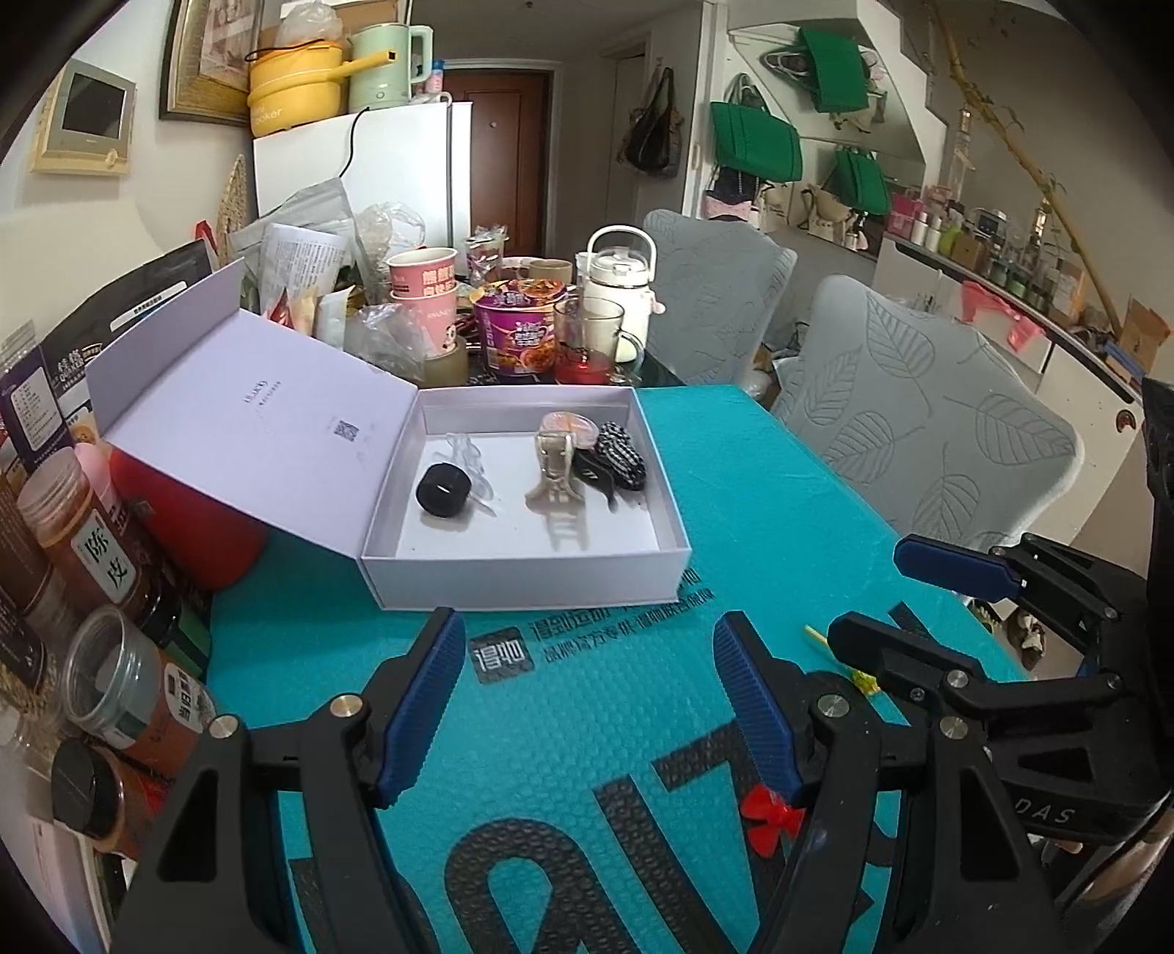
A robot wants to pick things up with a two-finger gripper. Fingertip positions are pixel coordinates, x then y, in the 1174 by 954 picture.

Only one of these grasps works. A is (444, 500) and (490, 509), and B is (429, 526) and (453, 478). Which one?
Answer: B

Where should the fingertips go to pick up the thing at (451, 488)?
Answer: [[444, 531], [484, 483]]

